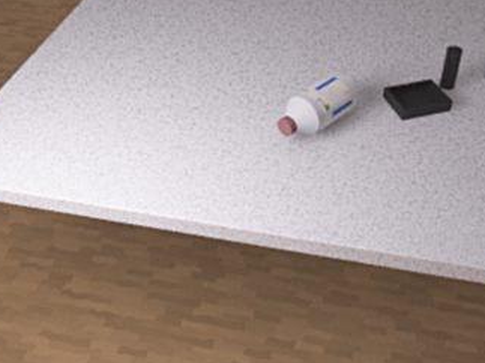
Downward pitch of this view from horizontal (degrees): 43
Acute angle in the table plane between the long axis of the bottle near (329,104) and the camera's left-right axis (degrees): 44
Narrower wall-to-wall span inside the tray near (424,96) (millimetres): 63
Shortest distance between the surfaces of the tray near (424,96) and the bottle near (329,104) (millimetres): 68
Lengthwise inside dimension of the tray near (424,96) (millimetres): 81
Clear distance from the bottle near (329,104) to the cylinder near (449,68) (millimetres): 179
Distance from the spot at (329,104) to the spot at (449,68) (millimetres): 245
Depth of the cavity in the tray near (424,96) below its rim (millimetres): 16
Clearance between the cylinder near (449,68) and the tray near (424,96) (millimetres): 19
